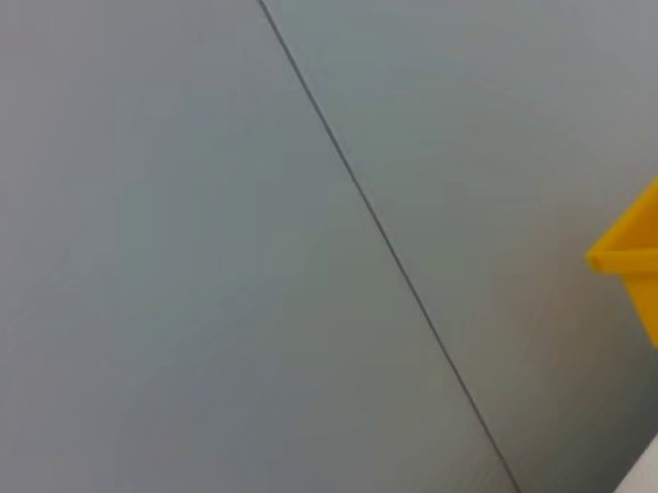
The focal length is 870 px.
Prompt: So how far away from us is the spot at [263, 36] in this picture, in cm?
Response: about 40.2 centimeters

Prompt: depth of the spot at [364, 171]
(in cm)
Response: about 43.6 centimeters

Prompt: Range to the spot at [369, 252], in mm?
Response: about 433 millimeters

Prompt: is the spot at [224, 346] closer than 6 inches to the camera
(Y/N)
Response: N

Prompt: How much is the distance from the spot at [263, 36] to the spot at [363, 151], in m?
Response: about 0.076 meters

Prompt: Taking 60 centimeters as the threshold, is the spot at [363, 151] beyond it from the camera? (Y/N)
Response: N

